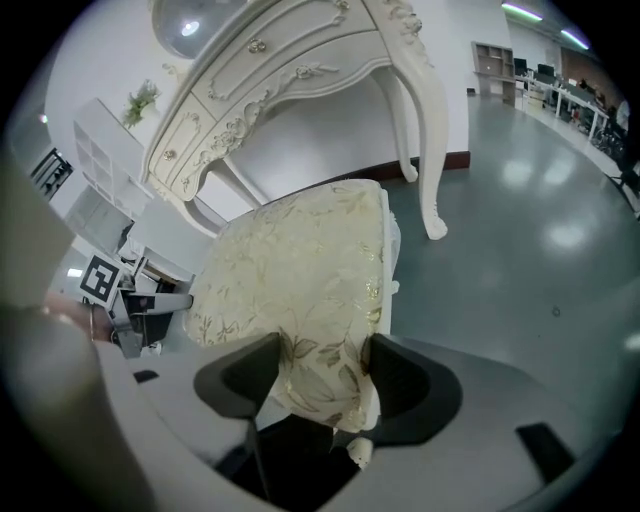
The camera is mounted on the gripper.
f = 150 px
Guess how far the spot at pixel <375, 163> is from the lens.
70.6 cm
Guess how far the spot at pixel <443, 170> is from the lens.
61.4 cm
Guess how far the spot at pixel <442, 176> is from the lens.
60.2 cm
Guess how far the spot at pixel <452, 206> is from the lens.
51.1 cm
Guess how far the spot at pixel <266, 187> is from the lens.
92.8 cm
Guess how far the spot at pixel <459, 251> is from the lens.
42.6 cm
